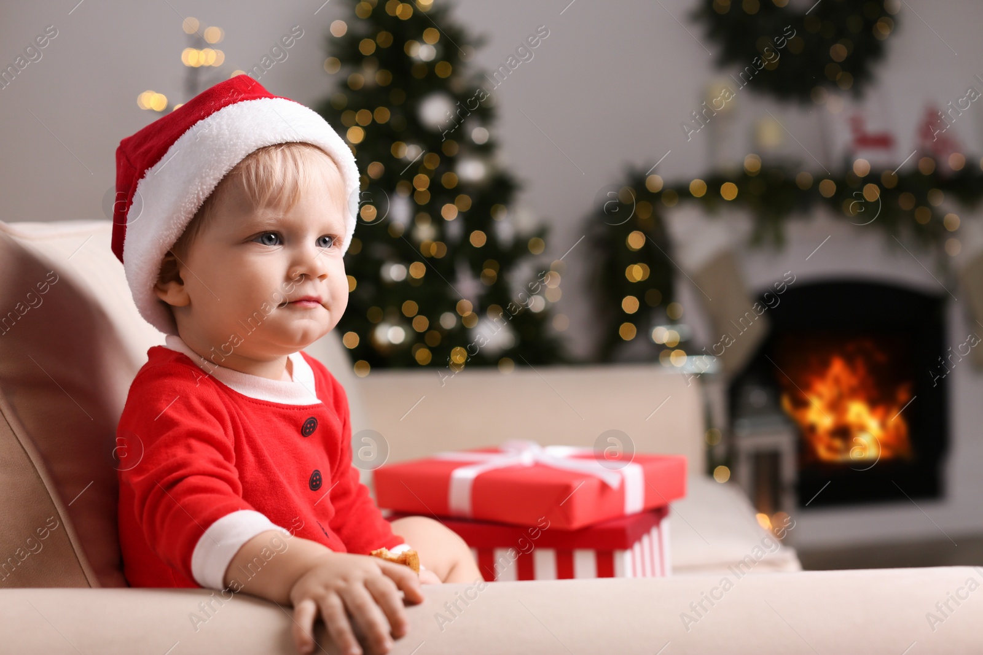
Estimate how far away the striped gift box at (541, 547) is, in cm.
92.9
